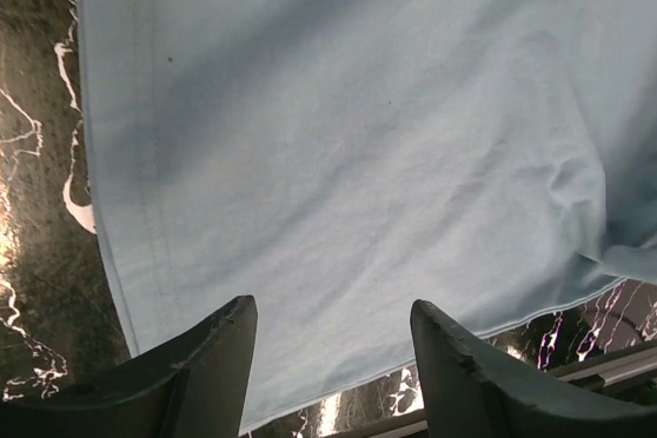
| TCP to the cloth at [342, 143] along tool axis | 10 cm. |
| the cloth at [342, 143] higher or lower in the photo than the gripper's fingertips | Higher. |
